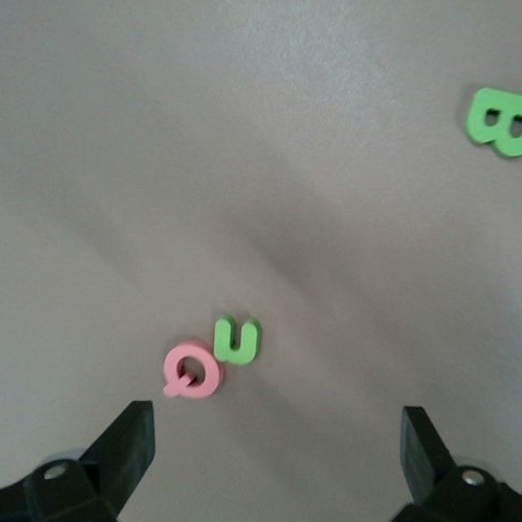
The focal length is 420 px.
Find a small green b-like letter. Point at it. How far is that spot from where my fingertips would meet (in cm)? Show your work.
Where the fingertips would meet: pixel (278, 425), depth ≈ 16.4 cm
Small green b-like letter: pixel (498, 109), depth ≈ 18.6 cm
Ahead = object depth − fingertip depth = 18.6 − 16.4 = 2.2 cm
Right of the fingertips ≈ 9.7 cm
Down from the fingertips ≈ -13.2 cm
Straight-line distance = √(ahead² + right² + down²) = √(2.2² + 9.7² + (-13.2)²) = 16.5 cm
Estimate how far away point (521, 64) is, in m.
0.188
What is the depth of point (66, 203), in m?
0.236
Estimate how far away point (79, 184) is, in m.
0.232
